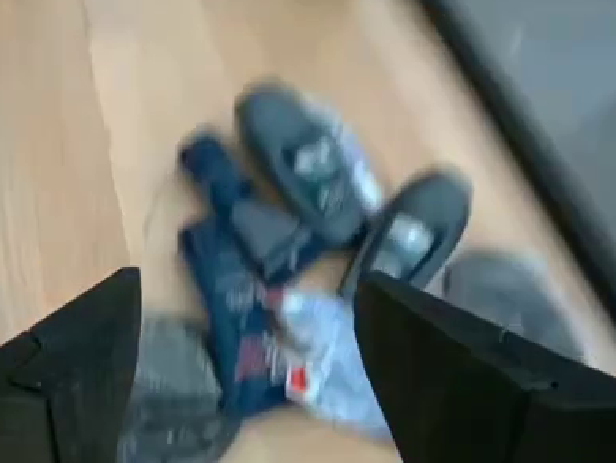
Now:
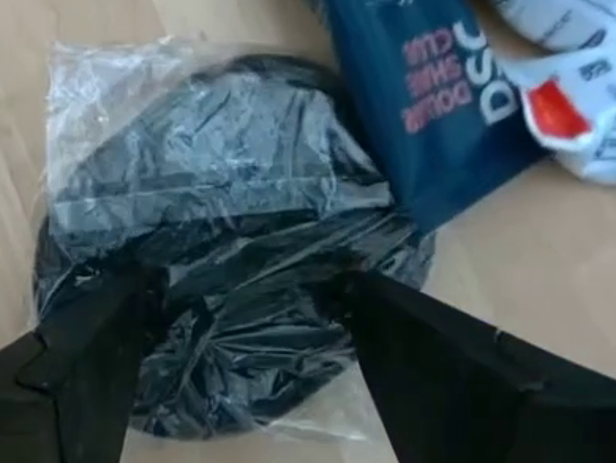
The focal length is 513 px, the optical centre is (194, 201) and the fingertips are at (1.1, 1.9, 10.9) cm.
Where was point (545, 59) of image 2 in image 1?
[300, 358]
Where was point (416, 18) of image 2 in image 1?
[246, 331]
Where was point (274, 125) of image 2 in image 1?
[184, 355]
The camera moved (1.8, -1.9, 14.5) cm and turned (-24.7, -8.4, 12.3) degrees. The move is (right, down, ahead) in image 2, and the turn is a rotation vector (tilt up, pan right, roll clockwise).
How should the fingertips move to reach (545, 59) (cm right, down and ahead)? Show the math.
In image 1: (300, 358)
Lens distortion: small
Corrected for the turn = (300, 358) rotated by (24.7, 8.4, -12.3) degrees = (386, 100)
Disparity in x = 386 − 545 = -159 px
Pixels from centre = 386 − 194 = 192 px
Depth = (focal length × move right − pixels from centre × move ahead) ÷ disparity = (513 × 1.8 − 192 × 14.5) ÷ (-159) = (923.4 − 2784) ÷ (-159) = -1860.6 ÷ (-159) = 11.7 cm
Right of the camera = (x − centre x) × depth ÷ focal length = (545 − 194) × 11.7 ÷ 513 = 8.0 cm
Down from the camera = (y − centre y) × depth ÷ focal length = (59 − 201) × 11.7 ÷ 513 = -3.2 cm
Offset = (right, down, depth) − fingertips = (8.0, -3.2, 11.7) − (1.1, 1.9, 10.9) = (6.9, -5.1, 0.8) cm
Would closing now pinch that exact spot? no
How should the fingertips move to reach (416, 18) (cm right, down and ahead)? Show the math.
In image 1: (246, 331)
Lens distortion: small
Corrected for the turn = (246, 331) rotated by (24.7, 8.4, -12.3) degrees = (326, 85)
Disparity in x = 326 − 416 = -90 px
Pixels from centre = 326 − 194 = 132 px
Depth = (focal length × move right − pixels from centre × move ahead) ÷ disparity = (513 × 1.8 − 132 × 14.5) ÷ (-90) = (923.4 − 1914) ÷ (-90) = -990.6 ÷ (-90) = 11.0 cm
Right of the camera = (x − centre x) × depth ÷ focal length = (416 − 194) × 11.0 ÷ 513 = 4.8 cm
Down from the camera = (y − centre y) × depth ÷ focal length = (18 − 201) × 11.0 ÷ 513 = -3.9 cm
Offset = (right, down, depth) − fingertips = (4.8, -3.9, 11.0) − (1.1, 1.9, 10.9) = (3.7, -5.8, 0.1) cm
Would closing now pinch that exact spot? no
